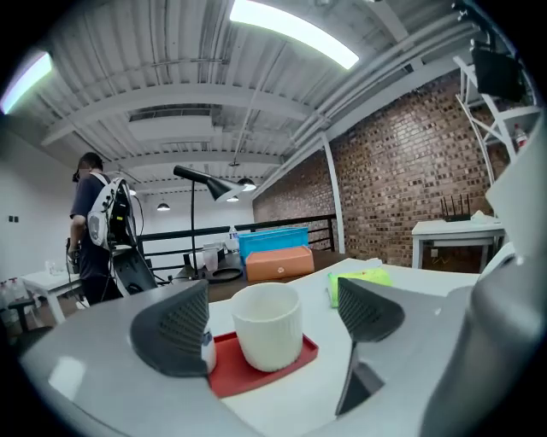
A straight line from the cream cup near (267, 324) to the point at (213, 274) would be 0.48 m long.
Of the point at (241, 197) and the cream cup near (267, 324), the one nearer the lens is the cream cup near (267, 324).
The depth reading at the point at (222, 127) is 2.02 m.
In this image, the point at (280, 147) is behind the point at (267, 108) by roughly 1.71 m.
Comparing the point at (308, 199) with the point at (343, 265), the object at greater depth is the point at (308, 199).
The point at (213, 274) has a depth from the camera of 0.49 m.
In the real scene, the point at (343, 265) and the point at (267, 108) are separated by 2.21 m, point to point.
